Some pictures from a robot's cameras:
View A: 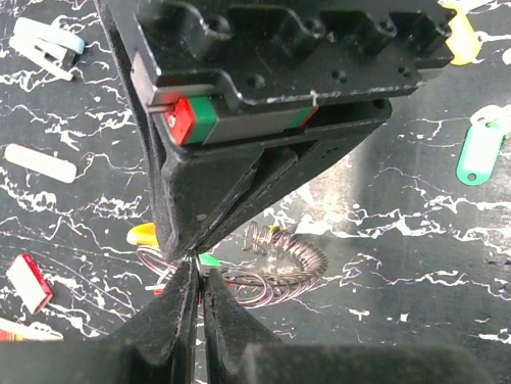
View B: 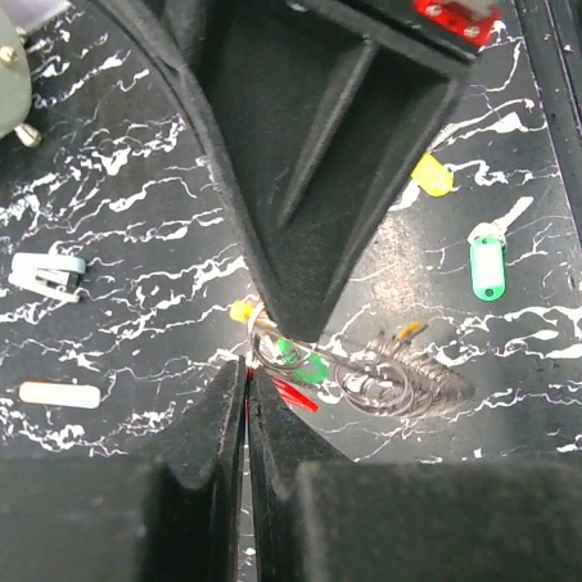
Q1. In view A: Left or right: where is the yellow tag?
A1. Right.

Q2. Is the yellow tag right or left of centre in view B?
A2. Right.

